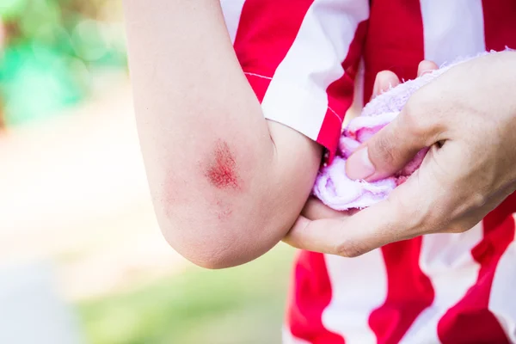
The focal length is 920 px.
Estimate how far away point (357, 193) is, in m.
0.60
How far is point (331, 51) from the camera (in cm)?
60.5
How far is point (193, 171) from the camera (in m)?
0.56
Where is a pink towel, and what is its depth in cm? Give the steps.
Pixel: (359, 134)
Edge pixels: (334, 208), (457, 62)
Apparent span = √((457 − 334)² + (208 − 62)²) = 191 px
Physical span ≈ 12.5 cm
Distance from the camera = focal length × physical span / apparent span = 920 × 12.5 / 191 = 60.2 cm
